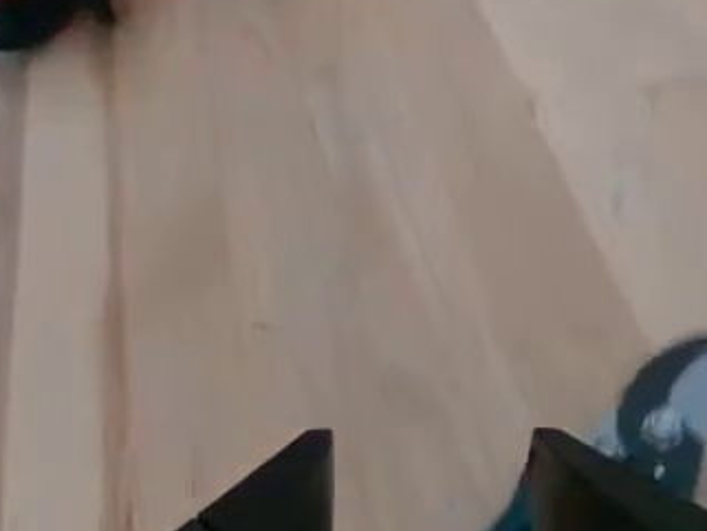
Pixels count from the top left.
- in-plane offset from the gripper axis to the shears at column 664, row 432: 8.6 centimeters right, 5.2 centimeters down.
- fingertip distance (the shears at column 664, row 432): 14.3 centimeters.
